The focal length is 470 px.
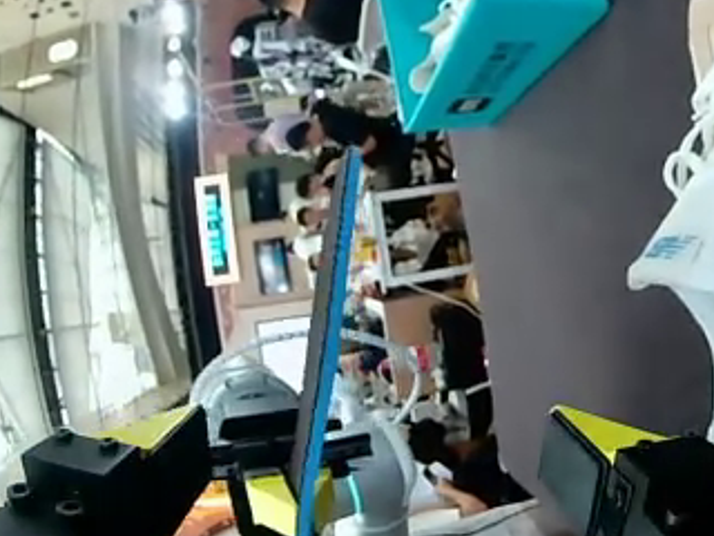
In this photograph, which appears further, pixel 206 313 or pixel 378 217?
pixel 206 313

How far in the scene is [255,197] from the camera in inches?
255.21

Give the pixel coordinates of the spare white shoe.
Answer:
[442, 30]

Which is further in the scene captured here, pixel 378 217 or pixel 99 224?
pixel 99 224

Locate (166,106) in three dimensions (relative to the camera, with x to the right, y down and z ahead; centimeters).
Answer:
(-284.9, -235.4, 626.4)

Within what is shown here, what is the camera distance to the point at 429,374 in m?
2.825

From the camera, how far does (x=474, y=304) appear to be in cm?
256.8

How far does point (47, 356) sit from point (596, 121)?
6591 mm

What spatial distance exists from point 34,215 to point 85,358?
212.9 cm

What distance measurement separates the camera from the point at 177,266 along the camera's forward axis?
6.878 m

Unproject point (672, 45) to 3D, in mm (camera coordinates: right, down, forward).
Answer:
(251, -175, 282)

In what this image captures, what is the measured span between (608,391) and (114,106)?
22.262 feet

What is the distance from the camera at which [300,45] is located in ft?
14.505

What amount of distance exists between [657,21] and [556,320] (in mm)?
410

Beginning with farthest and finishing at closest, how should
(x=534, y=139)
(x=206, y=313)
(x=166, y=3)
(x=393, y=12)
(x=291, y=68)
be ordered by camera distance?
(x=206, y=313) > (x=166, y=3) > (x=291, y=68) > (x=393, y=12) > (x=534, y=139)

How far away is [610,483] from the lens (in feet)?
0.247

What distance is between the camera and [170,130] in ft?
21.023

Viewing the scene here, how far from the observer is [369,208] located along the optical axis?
9.004 feet
